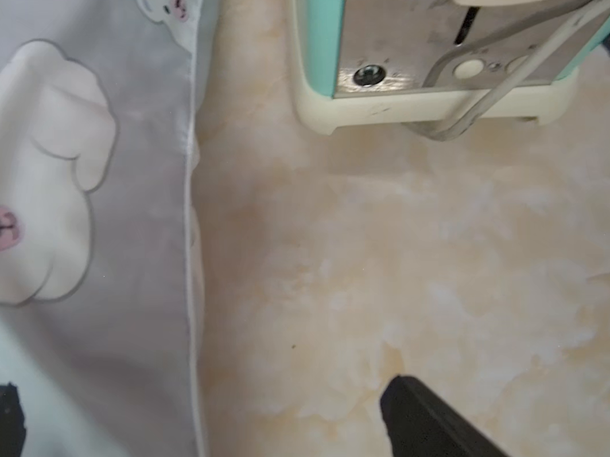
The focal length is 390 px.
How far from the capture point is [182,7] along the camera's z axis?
0.837ft

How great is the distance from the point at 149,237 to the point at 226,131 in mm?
166

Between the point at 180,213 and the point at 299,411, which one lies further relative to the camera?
the point at 299,411

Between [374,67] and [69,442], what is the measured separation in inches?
9.49

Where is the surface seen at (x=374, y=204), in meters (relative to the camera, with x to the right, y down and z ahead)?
(0.046, -0.017, 0.300)

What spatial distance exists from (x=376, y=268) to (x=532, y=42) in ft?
0.487

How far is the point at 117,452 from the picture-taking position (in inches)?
5.25

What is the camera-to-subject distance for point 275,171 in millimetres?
308

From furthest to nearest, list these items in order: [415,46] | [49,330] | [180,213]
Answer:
[415,46]
[180,213]
[49,330]

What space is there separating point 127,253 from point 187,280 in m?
0.033

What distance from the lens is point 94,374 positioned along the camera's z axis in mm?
138

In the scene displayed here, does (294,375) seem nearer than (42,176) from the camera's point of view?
No

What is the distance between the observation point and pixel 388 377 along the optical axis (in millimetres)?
264

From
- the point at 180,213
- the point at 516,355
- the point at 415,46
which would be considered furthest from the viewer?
the point at 516,355

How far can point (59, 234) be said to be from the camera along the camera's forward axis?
0.467 ft

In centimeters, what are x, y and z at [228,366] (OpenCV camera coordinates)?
(-5.3, 8.6, 26.2)

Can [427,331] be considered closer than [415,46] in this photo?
No

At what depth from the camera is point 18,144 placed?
0.138 meters

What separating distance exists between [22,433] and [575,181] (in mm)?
336

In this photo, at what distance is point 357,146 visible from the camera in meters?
0.315

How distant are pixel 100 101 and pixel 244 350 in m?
0.175

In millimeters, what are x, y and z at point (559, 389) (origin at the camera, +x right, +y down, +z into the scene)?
(135, 82, 266)

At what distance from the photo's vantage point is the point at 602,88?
0.329 m
